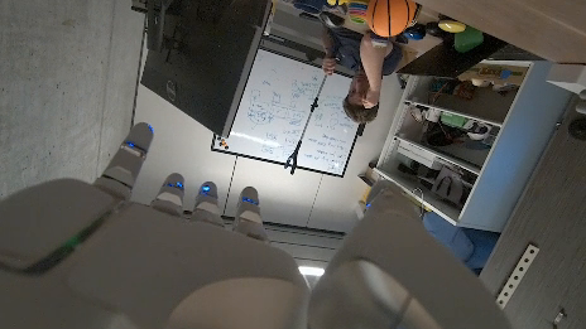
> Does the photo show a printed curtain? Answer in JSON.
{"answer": false}
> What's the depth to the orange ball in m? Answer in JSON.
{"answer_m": 0.69}
